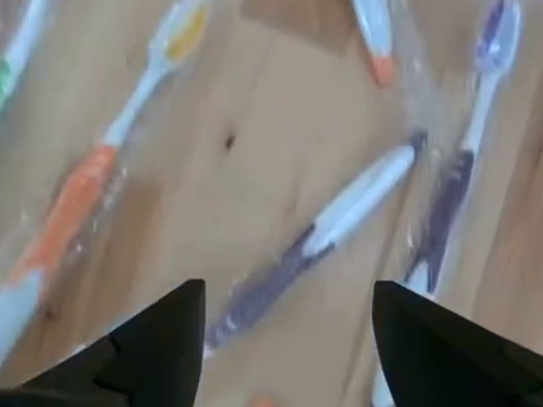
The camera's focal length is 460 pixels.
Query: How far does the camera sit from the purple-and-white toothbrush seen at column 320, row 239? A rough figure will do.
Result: That's 18 centimetres.
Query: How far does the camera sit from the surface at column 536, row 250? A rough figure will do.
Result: That's 20 centimetres.
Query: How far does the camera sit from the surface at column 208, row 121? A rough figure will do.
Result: That's 18 centimetres.
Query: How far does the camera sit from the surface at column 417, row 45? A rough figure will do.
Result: That's 20 centimetres.
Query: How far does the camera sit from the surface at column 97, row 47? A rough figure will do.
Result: That's 17 centimetres.
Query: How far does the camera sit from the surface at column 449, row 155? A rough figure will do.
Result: That's 20 centimetres.
